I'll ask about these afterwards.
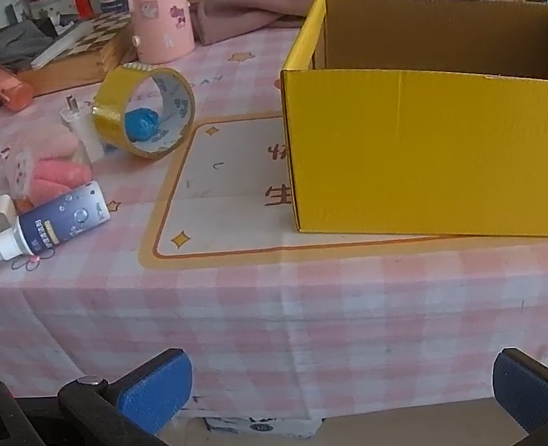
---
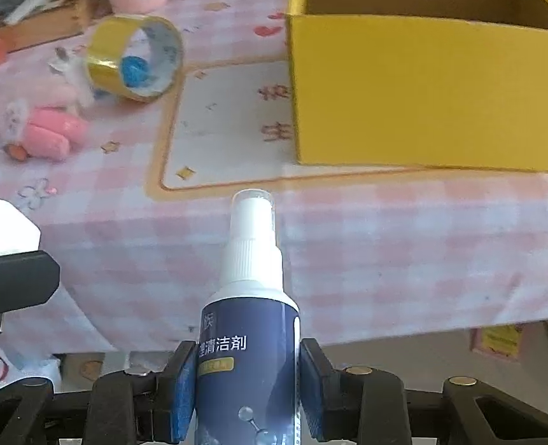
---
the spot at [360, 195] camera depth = 32.3 cm
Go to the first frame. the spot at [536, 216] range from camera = 27.3 cm
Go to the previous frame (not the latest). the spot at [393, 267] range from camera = 28.6 cm
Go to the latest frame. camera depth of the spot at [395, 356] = 103.4 cm
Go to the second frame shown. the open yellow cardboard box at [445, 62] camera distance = 27.2 cm
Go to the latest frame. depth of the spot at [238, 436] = 10.9 cm
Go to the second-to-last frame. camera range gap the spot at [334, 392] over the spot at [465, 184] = 9.0 cm
